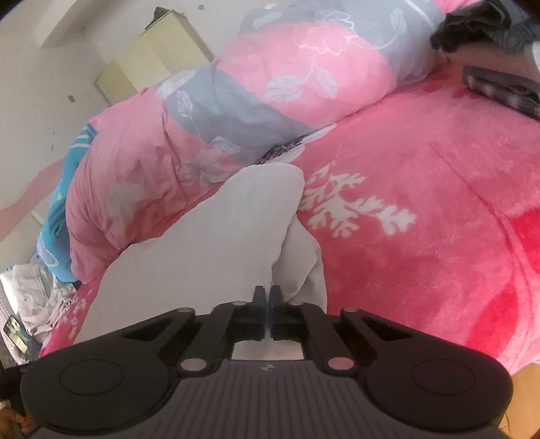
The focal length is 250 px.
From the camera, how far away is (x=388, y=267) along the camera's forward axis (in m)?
0.149

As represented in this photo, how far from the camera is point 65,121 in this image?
1.345 metres

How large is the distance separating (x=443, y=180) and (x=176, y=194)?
500 millimetres

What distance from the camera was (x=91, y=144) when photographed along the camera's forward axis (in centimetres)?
45.9

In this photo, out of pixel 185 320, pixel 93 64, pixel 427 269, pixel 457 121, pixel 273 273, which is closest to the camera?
pixel 185 320

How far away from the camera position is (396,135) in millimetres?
269

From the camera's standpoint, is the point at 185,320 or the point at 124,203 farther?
the point at 124,203

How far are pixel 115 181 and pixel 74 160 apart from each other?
0.612 feet

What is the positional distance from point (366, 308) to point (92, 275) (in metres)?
0.696

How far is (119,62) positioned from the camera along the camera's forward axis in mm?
1606

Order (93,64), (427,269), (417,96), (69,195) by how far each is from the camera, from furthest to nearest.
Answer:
(93,64) → (69,195) → (417,96) → (427,269)

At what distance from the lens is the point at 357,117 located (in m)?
0.384

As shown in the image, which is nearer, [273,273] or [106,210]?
[273,273]

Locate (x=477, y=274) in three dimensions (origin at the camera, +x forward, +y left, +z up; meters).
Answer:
(0.107, -0.122, -0.024)

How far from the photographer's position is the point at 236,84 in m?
0.361

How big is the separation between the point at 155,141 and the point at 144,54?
201.5 cm

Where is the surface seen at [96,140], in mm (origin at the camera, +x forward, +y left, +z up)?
(453, 391, 212)

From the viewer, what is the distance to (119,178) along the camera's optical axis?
462 mm

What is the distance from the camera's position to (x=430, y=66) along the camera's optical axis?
1.096 feet

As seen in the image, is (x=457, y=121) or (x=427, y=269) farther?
(x=457, y=121)

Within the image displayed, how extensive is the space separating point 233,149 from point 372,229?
1.109ft

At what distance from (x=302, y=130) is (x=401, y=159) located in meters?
0.232

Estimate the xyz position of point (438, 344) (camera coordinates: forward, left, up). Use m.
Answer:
(0.057, -0.051, -0.033)
